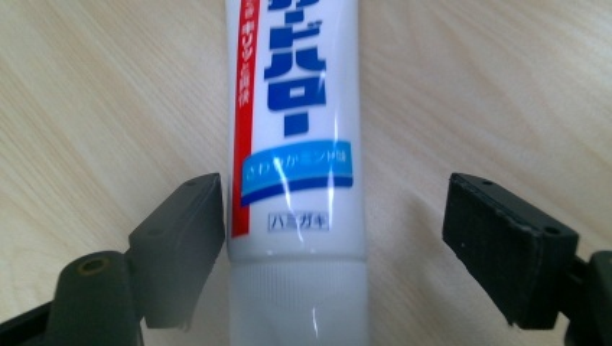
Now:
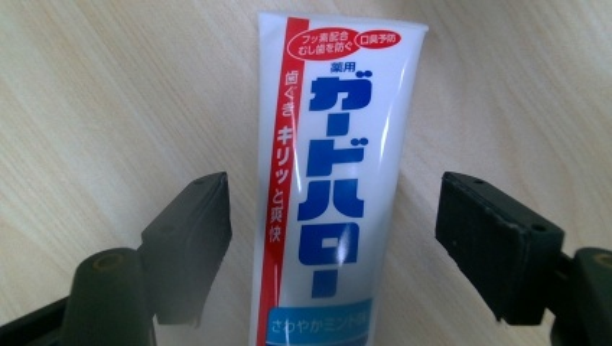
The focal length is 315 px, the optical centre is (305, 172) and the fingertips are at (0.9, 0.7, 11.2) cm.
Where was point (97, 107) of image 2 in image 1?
[84, 65]
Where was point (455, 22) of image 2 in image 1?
out of view
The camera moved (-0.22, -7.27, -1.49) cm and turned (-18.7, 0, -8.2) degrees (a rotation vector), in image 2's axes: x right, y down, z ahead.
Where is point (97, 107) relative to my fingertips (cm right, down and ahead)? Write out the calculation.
Match in image 1: (84, 65)
Lens distortion: small
Without the rotation = (84, 65) rotated by (18.7, 0, 8.2) degrees = (66, -110)
Parallax in y = -110 - 107 = -217 px
Pixels from centre = -110 - 172 = -282 px
Depth = (focal length * move down - pixels from centre * move ahead) / parallax = (315 * (-7.27) - (-282) * (-1.49)) / (-217) = (-2290.05 - 420.18) / (-217) = -2710.23 / (-217) = 12.5 cm
Right of the camera = (x - centre x) * depth / focal length = (97 - 305) * 12.5 / 315 = -8.3 cm
Down from the camera = (y - centre y) * depth / focal length = (107 - 172) * 12.5 / 315 = -2.6 cm
From the fingertips = (right, down, depth) - fingertips = (-8.3, -2.6, 12.5) - (0.9, 0.7, 11.2) = (-9.2, -3.3, 1.3) cm
If I closed now, would that point be between the fingertips? no
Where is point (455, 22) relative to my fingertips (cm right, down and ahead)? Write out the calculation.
Match in image 1: out of view, so can't triangulate
Depth by eye ≈ 12.3 cm
Right of the camera = (x - centre x) * depth / focal length = (455 - 305) * 12.3 / 315 = 5.9 cm
Down from the camera = (y - centre y) * depth / focal length = (22 - 172) * 12.3 / 315 = -5.9 cm
From the fingertips = (right, down, depth) - fingertips = (5.9, -5.9, 12.3) - (0.9, 0.7, 11.2) = (5.0, -6.6, 1.1) cm
If I closed now, would that point be between the fingertips? no
